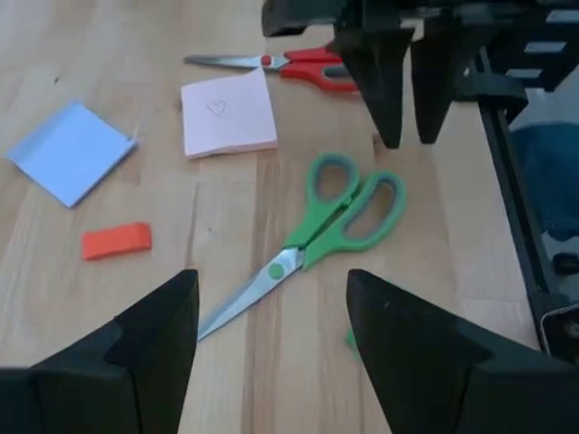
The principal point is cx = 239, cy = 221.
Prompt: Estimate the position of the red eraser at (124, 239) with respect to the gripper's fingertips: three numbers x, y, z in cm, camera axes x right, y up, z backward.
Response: (-9.4, 0.5, -17.6)

